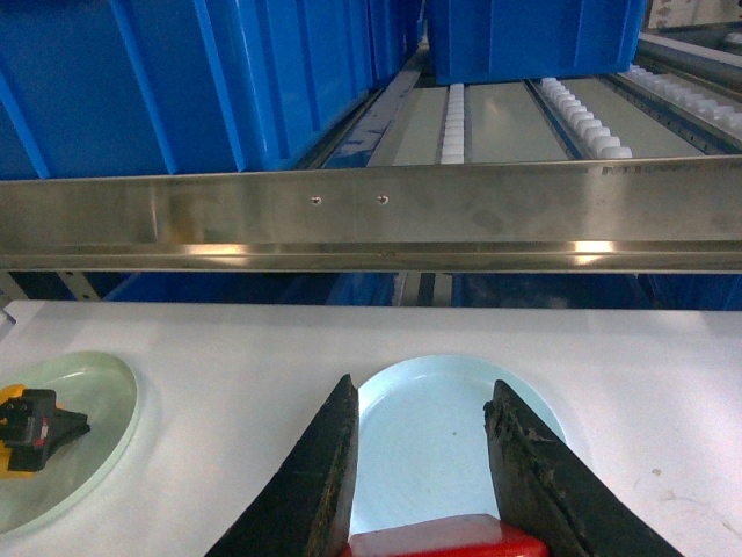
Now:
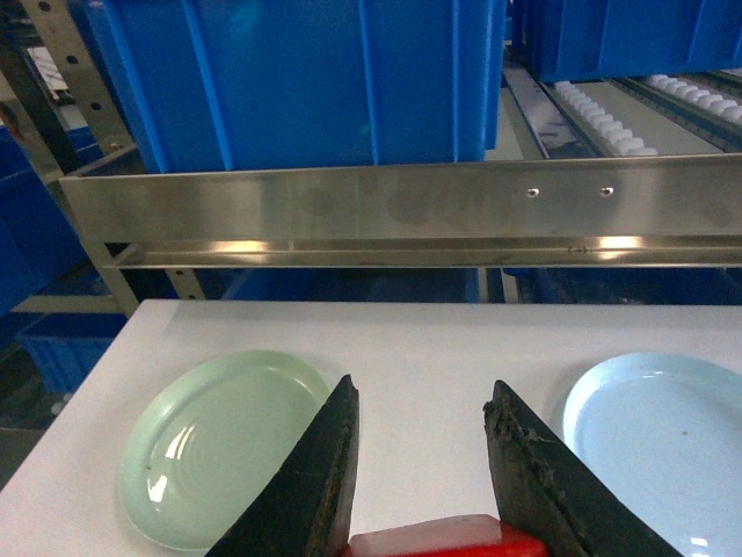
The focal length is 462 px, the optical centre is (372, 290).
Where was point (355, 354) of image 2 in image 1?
[184, 354]
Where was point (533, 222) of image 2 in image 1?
[325, 229]
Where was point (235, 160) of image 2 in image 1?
[49, 169]
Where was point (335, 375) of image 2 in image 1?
[159, 374]
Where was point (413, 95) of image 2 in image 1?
[188, 109]
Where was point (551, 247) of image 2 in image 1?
[350, 253]
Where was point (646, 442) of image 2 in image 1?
[416, 442]
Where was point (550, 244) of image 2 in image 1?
[349, 249]
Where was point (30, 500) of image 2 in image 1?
out of view
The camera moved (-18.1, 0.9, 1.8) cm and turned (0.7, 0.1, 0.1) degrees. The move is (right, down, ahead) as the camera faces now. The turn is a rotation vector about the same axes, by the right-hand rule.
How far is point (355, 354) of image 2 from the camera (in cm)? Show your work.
Same point in image 1: (184, 354)
Lens distortion: small
Without the rotation = (184, 354) rotated by (-0.7, -0.1, -0.1) degrees = (183, 360)
Shift in x = 183 - 355 = -172 px
Pixels from centre = 183 - 372 = -189 px
Depth = (focal length * move right - pixels from centre * move ahead) / shift = (462 * (-18.1) - (-189) * 1.8) / (-172) = (-8362.2 - (-340.2)) / (-172) = -8022 / (-172) = 46.6 cm
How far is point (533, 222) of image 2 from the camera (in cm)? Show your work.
Same point in image 1: (325, 229)
Lens distortion: small
Without the rotation = (325, 229) rotated by (-0.7, -0.1, -0.1) degrees = (324, 235)
Shift in x = 324 - 533 = -209 px
Pixels from centre = 324 - 372 = -48 px
Depth = (focal length * move right - pixels from centre * move ahead) / shift = (462 * (-18.1) - (-48) * 1.8) / (-209) = (-8362.2 - (-86.4)) / (-209) = -8275.8 / (-209) = 39.6 cm
